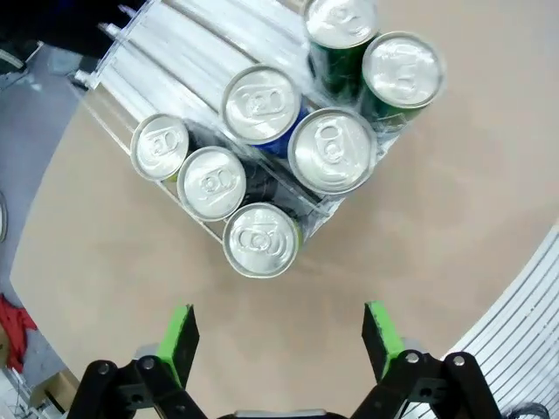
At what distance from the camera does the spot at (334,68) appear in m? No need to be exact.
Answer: 0.21 m
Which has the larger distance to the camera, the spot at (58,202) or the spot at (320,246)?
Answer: the spot at (58,202)
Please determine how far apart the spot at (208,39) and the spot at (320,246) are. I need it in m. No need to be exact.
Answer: 0.27 m
